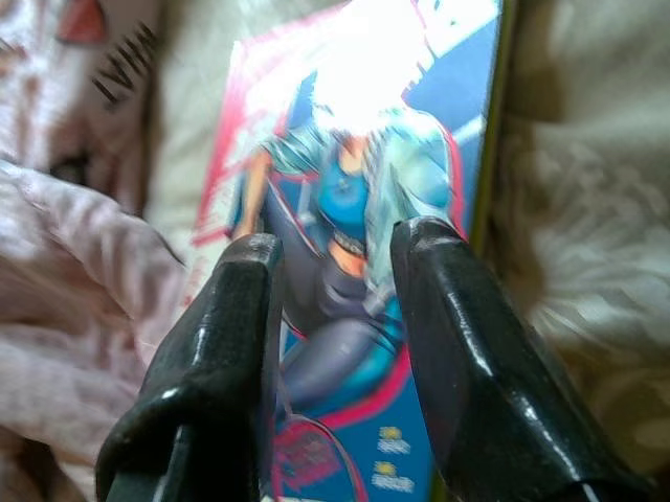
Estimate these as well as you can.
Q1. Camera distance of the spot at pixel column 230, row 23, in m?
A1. 0.287

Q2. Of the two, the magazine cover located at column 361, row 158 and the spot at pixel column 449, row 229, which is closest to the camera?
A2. spot at pixel column 449, row 229

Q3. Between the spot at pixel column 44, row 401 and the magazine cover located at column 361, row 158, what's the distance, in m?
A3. 0.208

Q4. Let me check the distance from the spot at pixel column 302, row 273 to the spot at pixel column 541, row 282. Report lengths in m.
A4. 0.089

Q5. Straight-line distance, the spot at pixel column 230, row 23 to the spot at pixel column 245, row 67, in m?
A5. 0.082

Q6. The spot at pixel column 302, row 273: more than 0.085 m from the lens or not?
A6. yep

